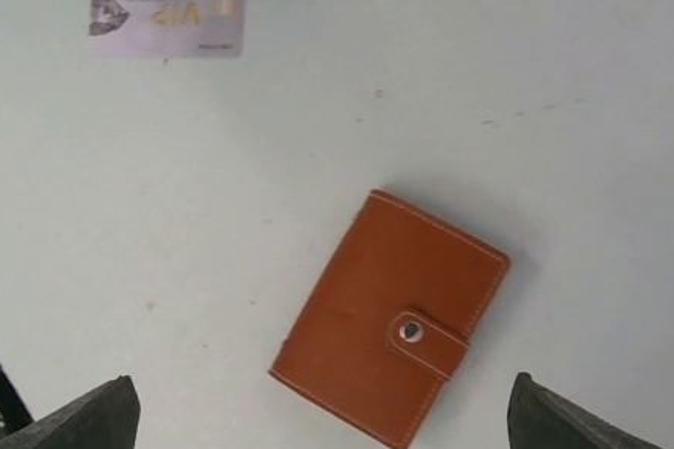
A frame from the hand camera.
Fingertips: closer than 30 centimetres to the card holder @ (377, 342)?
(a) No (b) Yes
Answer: b
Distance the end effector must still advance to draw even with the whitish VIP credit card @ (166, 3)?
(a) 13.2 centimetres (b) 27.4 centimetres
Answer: b
